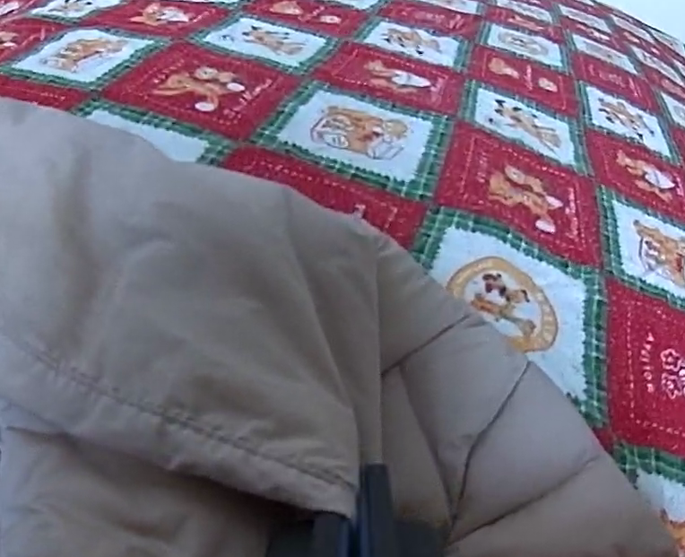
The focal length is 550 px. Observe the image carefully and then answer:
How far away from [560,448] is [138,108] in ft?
0.855

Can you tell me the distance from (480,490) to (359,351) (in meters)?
0.051

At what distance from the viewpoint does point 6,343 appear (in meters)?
0.103

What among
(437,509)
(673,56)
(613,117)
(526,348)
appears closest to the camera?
(437,509)

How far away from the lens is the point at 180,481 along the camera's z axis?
4.16 inches

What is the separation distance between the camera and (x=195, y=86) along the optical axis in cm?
30.3

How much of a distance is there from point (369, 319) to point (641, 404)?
0.438 ft

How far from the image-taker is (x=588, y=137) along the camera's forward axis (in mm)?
372

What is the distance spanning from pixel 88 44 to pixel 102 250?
0.291 m

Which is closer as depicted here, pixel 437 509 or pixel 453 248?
pixel 437 509

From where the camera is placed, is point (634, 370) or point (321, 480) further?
point (634, 370)

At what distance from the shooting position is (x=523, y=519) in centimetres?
13.0

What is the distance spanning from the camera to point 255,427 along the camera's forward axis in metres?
0.104

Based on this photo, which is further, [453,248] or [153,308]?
[453,248]

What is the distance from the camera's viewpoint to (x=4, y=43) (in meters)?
0.326

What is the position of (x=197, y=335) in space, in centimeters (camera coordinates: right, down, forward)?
(-3.0, 1.1, 11.1)

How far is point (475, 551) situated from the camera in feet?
0.405

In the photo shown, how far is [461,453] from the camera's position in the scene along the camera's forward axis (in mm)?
144

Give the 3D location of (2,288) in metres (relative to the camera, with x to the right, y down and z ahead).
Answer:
(-0.076, 0.000, 0.106)

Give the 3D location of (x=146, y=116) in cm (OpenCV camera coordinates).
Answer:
(-10.4, -8.9, 27.3)

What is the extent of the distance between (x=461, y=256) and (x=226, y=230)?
0.136 meters

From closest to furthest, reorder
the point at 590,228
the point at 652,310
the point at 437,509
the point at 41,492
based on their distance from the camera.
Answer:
the point at 41,492 < the point at 437,509 < the point at 652,310 < the point at 590,228

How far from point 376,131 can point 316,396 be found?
21.9 cm
